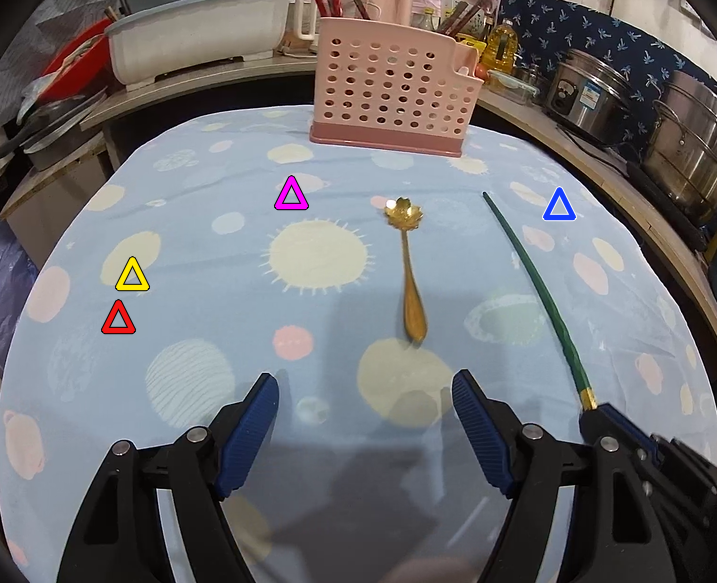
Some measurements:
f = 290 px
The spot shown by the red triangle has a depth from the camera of 5.1 inches.
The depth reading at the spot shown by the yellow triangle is 5.8 inches.
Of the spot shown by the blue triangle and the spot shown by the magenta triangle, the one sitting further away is the spot shown by the blue triangle.
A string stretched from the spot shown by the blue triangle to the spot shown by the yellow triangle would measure 16.8 inches.
